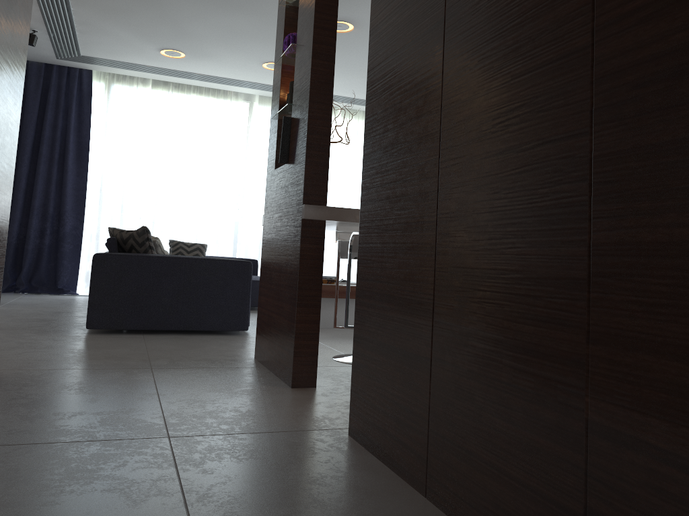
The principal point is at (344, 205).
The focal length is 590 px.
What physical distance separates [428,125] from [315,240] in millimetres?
1126

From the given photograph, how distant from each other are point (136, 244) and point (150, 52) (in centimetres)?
285

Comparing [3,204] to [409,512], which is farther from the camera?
[3,204]

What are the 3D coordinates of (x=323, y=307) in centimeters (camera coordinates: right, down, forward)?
(-16, 81, 468)

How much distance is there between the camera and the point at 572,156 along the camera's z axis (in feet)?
3.30

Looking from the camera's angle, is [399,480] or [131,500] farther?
[399,480]

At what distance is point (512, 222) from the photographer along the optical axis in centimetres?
115

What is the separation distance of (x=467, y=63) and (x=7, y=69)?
169cm

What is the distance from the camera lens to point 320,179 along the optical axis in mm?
2549

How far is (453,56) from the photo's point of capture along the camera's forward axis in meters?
1.41

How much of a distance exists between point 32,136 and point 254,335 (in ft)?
13.6

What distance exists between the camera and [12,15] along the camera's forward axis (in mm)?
2136

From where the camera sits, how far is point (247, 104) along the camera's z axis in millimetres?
7621

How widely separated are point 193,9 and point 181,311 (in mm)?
2575

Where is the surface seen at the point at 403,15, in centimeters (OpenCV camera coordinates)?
(17, -55, 171)

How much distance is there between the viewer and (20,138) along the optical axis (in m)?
6.54

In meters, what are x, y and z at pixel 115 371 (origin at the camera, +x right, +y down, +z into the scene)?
(-0.99, 0.72, 2.58)

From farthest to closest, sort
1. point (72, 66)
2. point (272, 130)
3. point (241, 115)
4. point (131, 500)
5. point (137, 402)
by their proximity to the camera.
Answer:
point (241, 115) > point (72, 66) > point (272, 130) > point (137, 402) > point (131, 500)

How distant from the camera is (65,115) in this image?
6.74m

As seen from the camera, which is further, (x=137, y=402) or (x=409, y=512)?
(x=137, y=402)

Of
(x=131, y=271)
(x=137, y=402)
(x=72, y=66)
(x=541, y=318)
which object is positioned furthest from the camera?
(x=72, y=66)

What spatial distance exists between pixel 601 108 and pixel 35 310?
16.1 feet

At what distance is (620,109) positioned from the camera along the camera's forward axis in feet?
3.00
